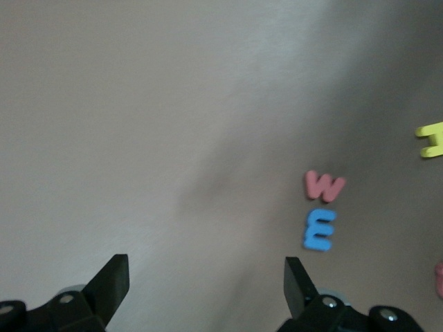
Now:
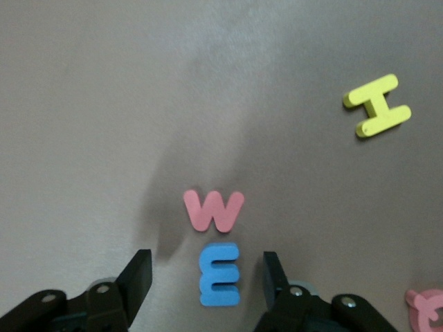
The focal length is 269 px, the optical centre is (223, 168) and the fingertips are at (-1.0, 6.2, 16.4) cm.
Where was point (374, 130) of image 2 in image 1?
[434, 154]
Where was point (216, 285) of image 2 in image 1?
[316, 235]
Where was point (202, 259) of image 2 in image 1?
[310, 217]
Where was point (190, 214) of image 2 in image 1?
[308, 186]
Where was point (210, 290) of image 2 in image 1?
[311, 238]
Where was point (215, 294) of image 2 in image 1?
[314, 241]
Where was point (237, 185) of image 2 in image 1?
[341, 173]
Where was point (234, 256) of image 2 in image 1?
[332, 218]
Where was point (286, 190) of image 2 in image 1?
[372, 182]
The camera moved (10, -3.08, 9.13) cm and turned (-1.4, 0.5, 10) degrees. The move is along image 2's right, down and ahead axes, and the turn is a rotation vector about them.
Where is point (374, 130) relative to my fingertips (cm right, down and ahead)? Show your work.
Same point in image 1: (434, 154)
Lens distortion: small
Without the rotation = (434, 154) rotated by (1.4, -0.5, -10) degrees = (425, 111)
Disparity in x = 425 − 374 = 51 px
Pixels from centre = 425 − 223 = 202 px
Depth = (focal length × move right − pixels from centre × move ahead) ÷ disparity = (269 × 10 − 202 × 9.13) ÷ 51 = (2690 − 1844.26) ÷ 51 = 845.74 ÷ 51 = 16.6 cm
Right of the camera = (x − centre x) × depth ÷ focal length = (374 − 223) × 16.6 ÷ 269 = 9.3 cm
Down from the camera = (y − centre y) × depth ÷ focal length = (130 − 168) × 16.6 ÷ 269 = -2.3 cm
From the fingertips = (right, down, depth) − fingertips = (9.3, -2.3, 16.6) − (-1.0, 6.2, 16.4) = (10.3, -8.5, 0.2) cm
Between the fingers? no
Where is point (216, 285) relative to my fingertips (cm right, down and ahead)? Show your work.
Same point in image 1: (316, 235)
Lens distortion: small
Without the rotation = (316, 235) rotated by (1.4, -0.5, -10) degrees = (322, 211)
Disparity in x = 322 − 216 = 106 px
Pixels from centre = 322 − 223 = 99 px
Depth = (focal length × move right − pixels from centre × move ahead) ÷ disparity = (269 × 10 − 99 × 9.13) ÷ 106 = (2690 − 903.87) ÷ 106 = 1786.13 ÷ 106 = 16.9 cm
Right of the camera = (x − centre x) × depth ÷ focal length = (216 − 223) × 16.9 ÷ 269 = -0.4 cm
Down from the camera = (y − centre y) × depth ÷ focal length = (285 − 168) × 16.9 ÷ 269 = 7.4 cm
From the fingertips = (right, down, depth) − fingertips = (-0.4, 7.4, 16.9) − (-1.0, 6.2, 16.4) = (0.6, 1.2, 0.5) cm
Between the fingers? maybe
